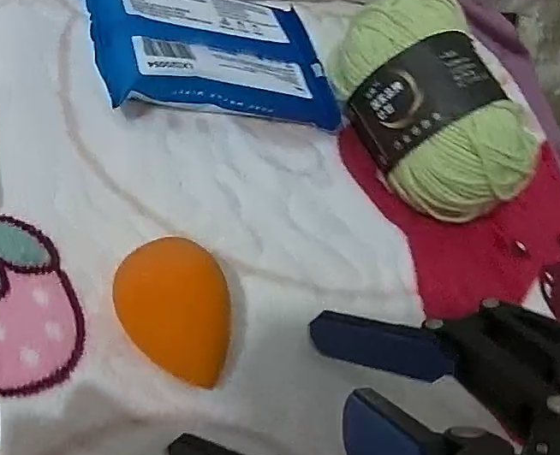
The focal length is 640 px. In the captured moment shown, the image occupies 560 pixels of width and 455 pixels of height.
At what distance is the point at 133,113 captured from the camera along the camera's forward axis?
0.271m

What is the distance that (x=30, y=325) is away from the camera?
207mm

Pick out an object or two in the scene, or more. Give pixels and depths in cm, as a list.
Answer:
- orange egg-shaped sponge (169, 310): 20.5 cm
- green yarn ball (442, 107): 28.5 cm
- blue wipes pack (210, 55): 27.9 cm

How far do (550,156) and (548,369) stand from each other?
24.0 centimetres

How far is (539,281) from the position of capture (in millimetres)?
335

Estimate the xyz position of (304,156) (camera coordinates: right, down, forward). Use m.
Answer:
(0.012, -0.034, 0.307)

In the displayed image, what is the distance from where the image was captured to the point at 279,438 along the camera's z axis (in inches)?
8.98

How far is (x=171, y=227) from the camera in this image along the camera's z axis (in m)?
0.252

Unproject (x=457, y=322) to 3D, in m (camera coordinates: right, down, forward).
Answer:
(0.066, 0.034, 0.226)

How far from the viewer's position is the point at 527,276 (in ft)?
1.094

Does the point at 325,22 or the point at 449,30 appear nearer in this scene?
the point at 449,30

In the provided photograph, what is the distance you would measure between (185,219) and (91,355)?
71 mm

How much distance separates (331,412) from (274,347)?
0.035 m

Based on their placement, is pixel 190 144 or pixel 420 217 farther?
pixel 420 217

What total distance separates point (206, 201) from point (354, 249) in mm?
72

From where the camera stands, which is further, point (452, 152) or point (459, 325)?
point (452, 152)

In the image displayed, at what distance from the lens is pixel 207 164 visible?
0.907 ft

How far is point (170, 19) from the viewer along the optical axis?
282 mm
